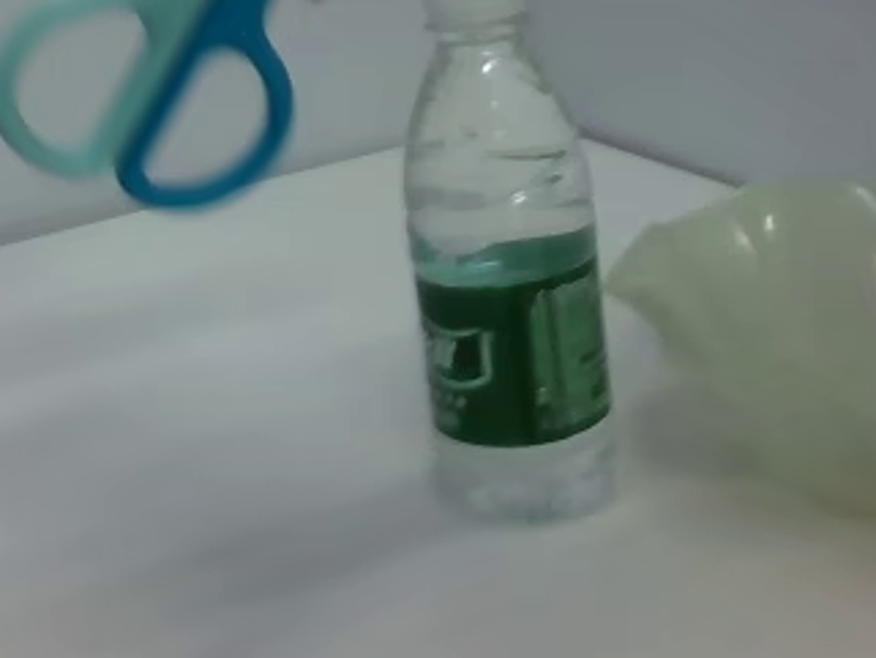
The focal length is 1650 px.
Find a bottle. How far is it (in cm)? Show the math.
Position in the image: (500, 192)
Edge pixels: (413, 247), (593, 230)
Size in pixels = √((593 - 413)² + (247 - 230)²) = 181 px
True size ≈ 5.6 cm
Distance = focal length × true size / size in pixels = 1650 × 5.6 / 181 = 51.0 cm
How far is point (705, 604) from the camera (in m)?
0.472
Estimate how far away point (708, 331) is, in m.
0.576
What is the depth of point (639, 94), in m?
0.920
